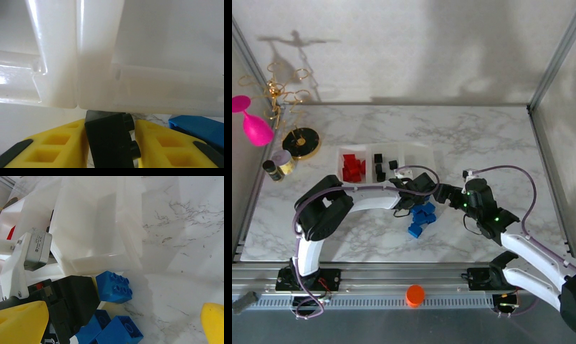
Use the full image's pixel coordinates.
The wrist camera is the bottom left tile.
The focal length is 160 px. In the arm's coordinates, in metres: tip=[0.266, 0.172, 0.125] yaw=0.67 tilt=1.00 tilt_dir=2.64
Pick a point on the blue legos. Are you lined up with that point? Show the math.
Blue legos: pixel (114, 286)
Where the gripper would land if lowered straight down: (174, 318)
Gap right in the image ≈ -0.055 m
Gap up in the image ≈ 0.035 m
Image right, in the arm's axes = (cos(yaw), sin(yaw)) = (cos(0.67), sin(0.67)) = (0.784, 0.621)
Image up, in the arm's axes = (-sin(yaw), cos(yaw)) = (-0.621, 0.784)
Move = gap right * image right + gap up * image up = -0.055 * (0.784, 0.621) + 0.035 * (-0.621, 0.784) = (-0.065, -0.007) m
Target = tip + move = (0.266, 0.172) + (-0.065, -0.007) = (0.201, 0.165) m
Distance to move = sqrt((-0.065)^2 + (-0.007)^2) = 0.065 m
Lined up (within 0.02 m)? 0.065 >= 0.02, so no
